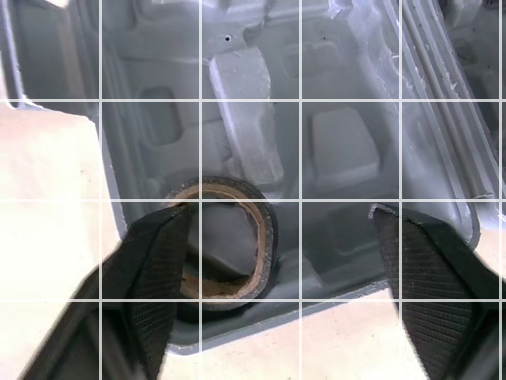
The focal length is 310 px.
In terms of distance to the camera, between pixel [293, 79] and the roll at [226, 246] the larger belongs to pixel [293, 79].
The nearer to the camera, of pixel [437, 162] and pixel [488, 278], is pixel [488, 278].
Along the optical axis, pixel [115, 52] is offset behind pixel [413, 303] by 35mm.
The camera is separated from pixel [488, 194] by 112mm.
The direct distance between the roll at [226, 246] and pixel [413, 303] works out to 58mm.
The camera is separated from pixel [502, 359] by 57mm.
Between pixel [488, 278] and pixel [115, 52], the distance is 131mm.
